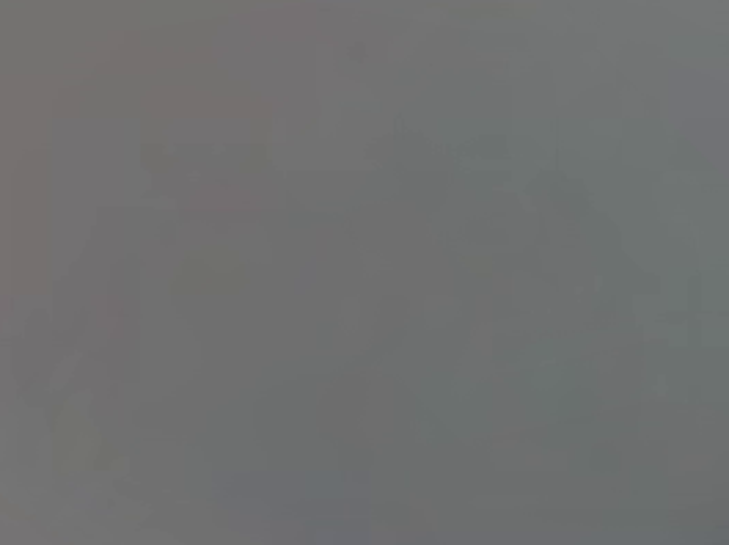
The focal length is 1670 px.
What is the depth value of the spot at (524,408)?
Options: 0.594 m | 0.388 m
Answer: 0.388 m
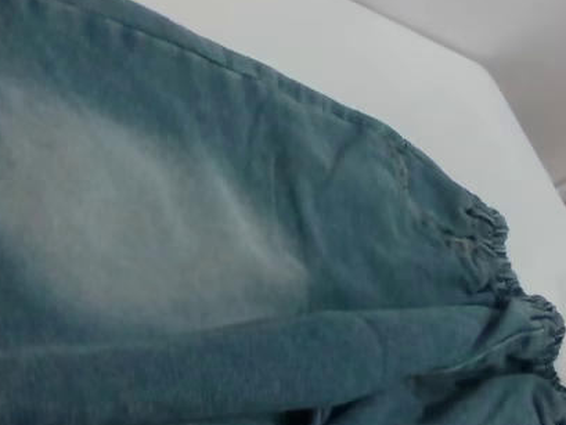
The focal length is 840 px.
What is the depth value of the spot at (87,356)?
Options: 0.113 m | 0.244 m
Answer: 0.244 m
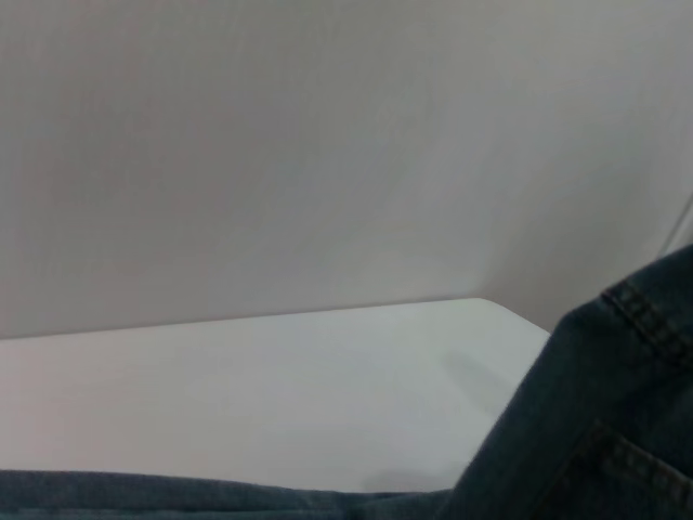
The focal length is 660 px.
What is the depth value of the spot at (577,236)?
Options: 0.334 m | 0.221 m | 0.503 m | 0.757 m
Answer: 0.757 m
